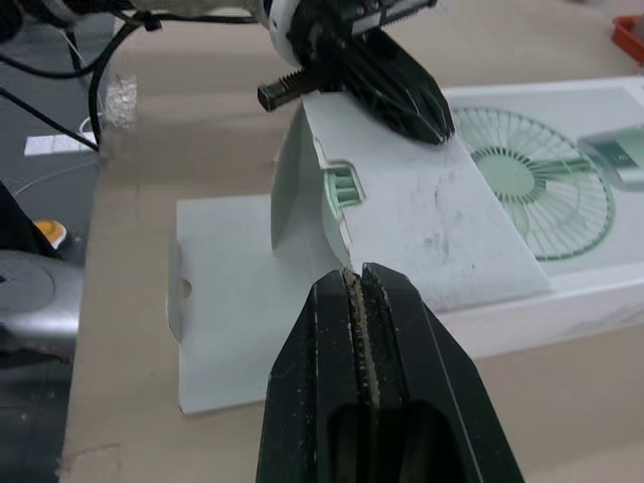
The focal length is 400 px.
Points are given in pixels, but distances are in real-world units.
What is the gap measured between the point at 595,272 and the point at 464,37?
14.90 inches

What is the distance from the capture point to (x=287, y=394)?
0.200 ft

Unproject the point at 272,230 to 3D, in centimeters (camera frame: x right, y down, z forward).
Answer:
(-3.4, -0.9, 25.5)

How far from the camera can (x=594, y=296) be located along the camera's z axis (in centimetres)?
16.7

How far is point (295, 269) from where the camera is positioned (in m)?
0.248

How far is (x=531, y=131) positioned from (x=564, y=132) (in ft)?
0.066

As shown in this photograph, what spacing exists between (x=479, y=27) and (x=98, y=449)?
54.1cm

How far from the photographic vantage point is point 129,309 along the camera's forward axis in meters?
0.225

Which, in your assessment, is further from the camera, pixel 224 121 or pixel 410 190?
pixel 224 121

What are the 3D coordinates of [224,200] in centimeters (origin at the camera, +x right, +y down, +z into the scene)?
(-7.0, -3.1, 27.6)

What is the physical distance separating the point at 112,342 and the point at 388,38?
22.1cm

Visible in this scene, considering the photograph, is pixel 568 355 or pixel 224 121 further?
pixel 224 121

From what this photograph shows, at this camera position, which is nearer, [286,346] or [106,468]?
[286,346]

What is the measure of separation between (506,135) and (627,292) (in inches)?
3.93

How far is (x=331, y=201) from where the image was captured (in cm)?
18.1

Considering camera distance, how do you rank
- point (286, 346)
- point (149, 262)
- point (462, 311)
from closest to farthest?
1. point (286, 346)
2. point (462, 311)
3. point (149, 262)

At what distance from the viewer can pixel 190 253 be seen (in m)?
0.249

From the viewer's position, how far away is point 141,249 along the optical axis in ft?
0.814

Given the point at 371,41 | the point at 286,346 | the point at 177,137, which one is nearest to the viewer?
the point at 286,346

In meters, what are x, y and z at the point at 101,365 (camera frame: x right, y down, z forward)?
(-0.118, 0.063, 0.206)

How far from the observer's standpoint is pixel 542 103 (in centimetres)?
24.0

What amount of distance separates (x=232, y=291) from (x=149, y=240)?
6.7 centimetres

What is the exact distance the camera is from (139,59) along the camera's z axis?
36.8cm
